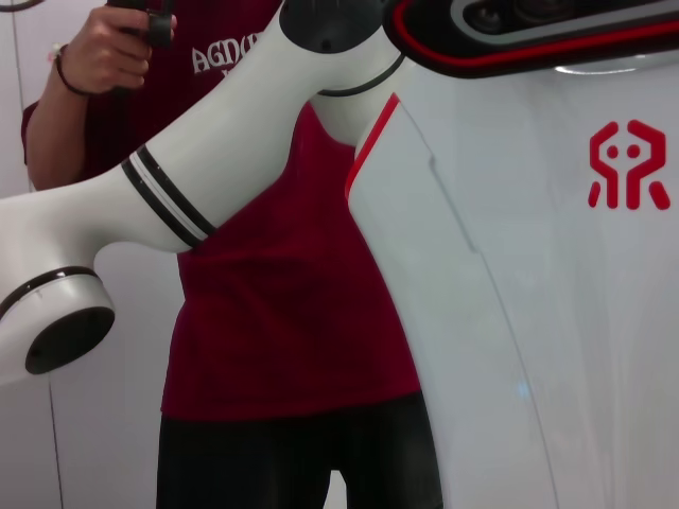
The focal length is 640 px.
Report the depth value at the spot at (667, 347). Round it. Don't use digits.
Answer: twenty-two centimetres
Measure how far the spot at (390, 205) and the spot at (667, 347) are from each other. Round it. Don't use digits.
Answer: fourteen centimetres
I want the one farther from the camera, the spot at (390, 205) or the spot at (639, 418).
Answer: the spot at (390, 205)
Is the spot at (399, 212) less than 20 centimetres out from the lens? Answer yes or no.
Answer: no
